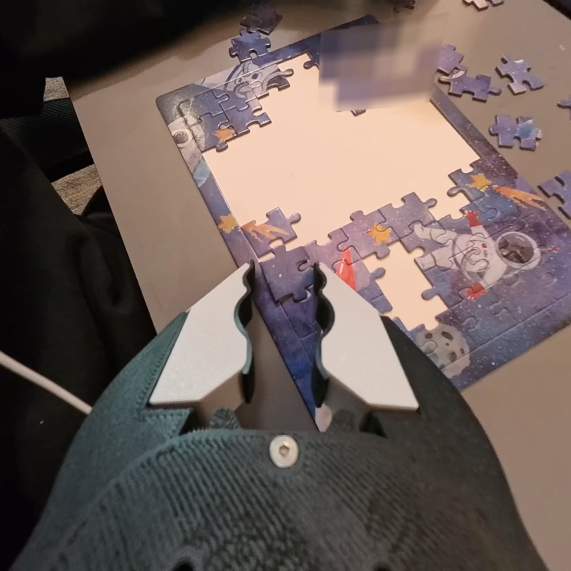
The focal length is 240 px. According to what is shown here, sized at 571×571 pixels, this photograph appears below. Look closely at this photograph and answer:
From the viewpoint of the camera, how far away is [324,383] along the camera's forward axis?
0.237 ft

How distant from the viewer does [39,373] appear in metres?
0.120

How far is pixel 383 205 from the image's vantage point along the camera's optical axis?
0.578ft

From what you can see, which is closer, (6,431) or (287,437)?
(287,437)

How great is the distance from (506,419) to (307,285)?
13.9 cm

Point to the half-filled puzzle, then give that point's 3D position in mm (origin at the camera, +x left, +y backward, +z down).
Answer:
[340, 160], at (-42, -186, -97)

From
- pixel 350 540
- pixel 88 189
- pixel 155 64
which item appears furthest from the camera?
pixel 88 189

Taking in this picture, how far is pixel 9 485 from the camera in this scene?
3.93 inches

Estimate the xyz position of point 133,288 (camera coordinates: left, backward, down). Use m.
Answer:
(0.106, -0.168, 0.002)

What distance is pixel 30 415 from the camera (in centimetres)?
11.1

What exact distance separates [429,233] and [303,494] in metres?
0.176

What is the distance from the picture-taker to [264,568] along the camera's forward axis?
0.037m

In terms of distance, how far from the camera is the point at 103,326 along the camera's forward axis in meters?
0.150

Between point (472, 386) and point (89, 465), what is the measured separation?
0.180 metres

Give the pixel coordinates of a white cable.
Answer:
(45, 382)

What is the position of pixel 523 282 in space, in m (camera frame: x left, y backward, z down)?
(-0.158, -0.159, -0.002)

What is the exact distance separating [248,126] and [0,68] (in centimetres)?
20.8

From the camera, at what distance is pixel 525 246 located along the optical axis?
165 mm

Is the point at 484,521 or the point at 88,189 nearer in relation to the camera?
the point at 484,521
